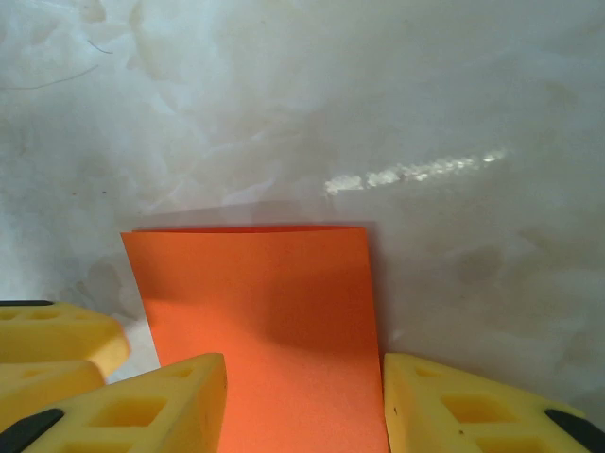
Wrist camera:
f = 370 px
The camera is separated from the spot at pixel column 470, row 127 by 72 mm.
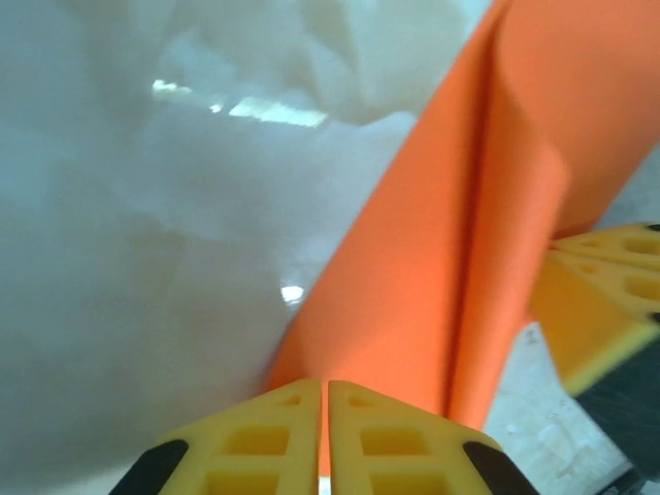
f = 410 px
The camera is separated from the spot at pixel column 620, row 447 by 112 mm.
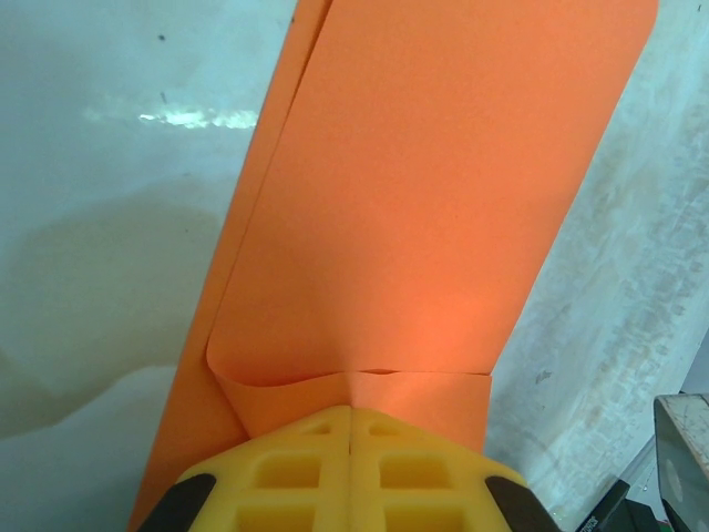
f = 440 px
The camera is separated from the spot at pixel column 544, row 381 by 172 mm.
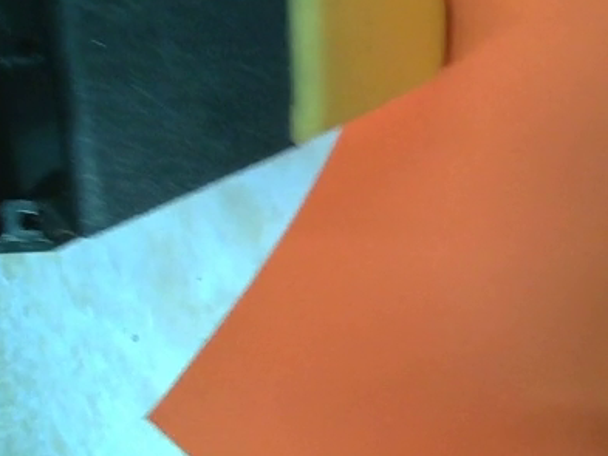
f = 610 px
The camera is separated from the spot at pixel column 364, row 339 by 138 mm.
